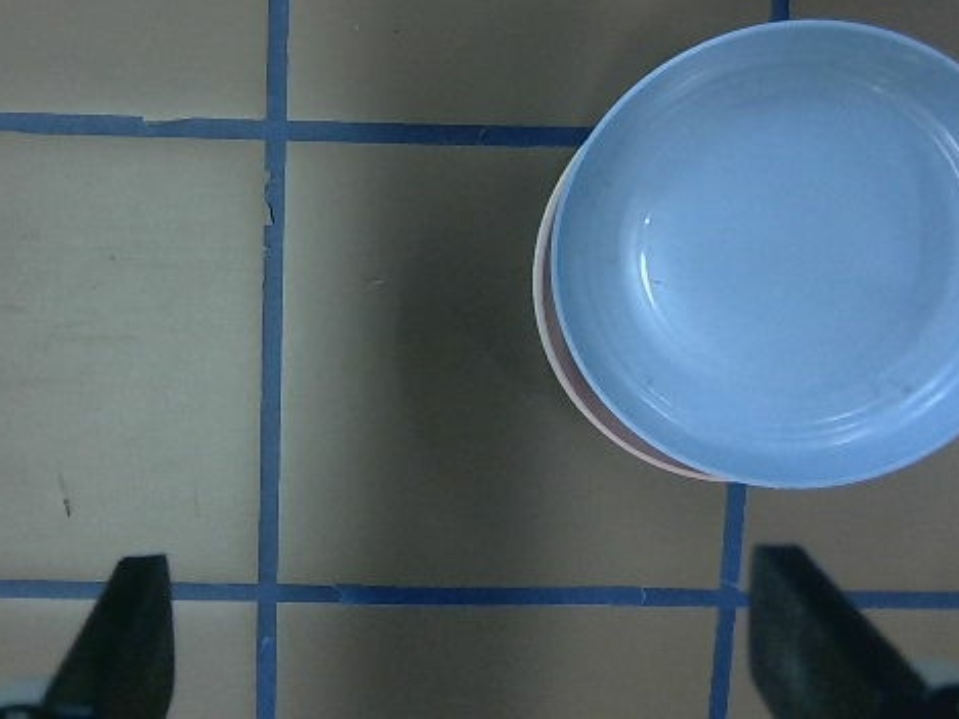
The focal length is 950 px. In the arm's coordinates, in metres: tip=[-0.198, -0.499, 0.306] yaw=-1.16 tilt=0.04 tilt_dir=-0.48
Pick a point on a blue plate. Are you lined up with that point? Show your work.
Blue plate: at (791, 232)
Going straight down, the gripper lands at: (392, 289)
Error right in the picture ≈ 0.198 m
Error up in the picture ≈ 0.025 m
Picture right, in the arm's axes = (cos(yaw), sin(yaw)) = (cos(-1.16), sin(-1.16)) = (0.399, -0.917)
Picture up, in the arm's axes = (-sin(yaw), cos(yaw)) = (0.917, 0.399)
Move = error right × picture right + error up × picture up = 0.198 × (0.399, -0.917) + 0.025 × (0.917, 0.399) = (0.102, -0.172) m
Target = tip + move = (-0.198, -0.499) + (0.102, -0.172) = (-0.096, -0.671) m
Distance to move = √(0.102² + (-0.172)²) = 0.200 m
Lined up (within 0.02 m)? 0.200 ≥ 0.02, so no
